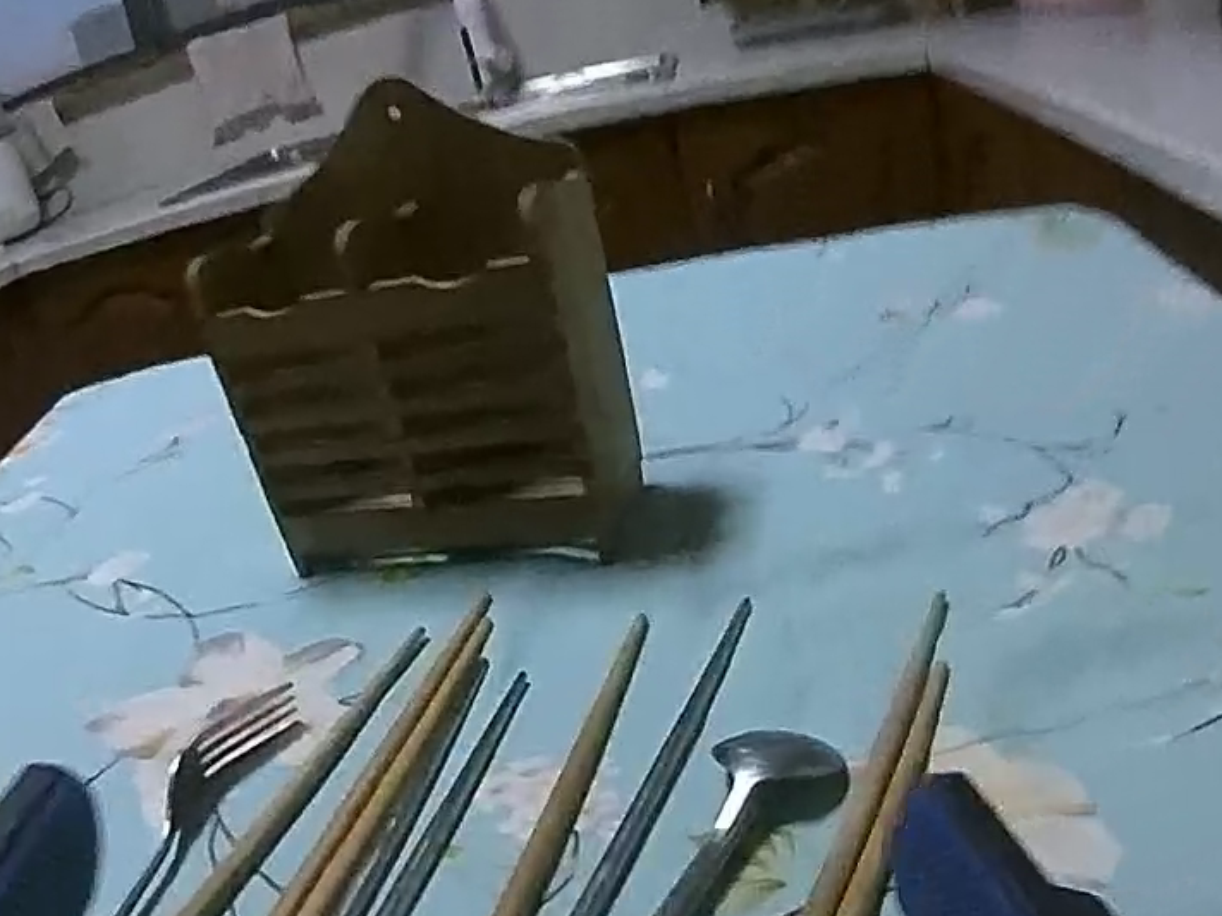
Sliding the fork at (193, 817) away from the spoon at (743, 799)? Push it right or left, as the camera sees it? left
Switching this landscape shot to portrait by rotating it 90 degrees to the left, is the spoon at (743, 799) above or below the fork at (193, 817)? above
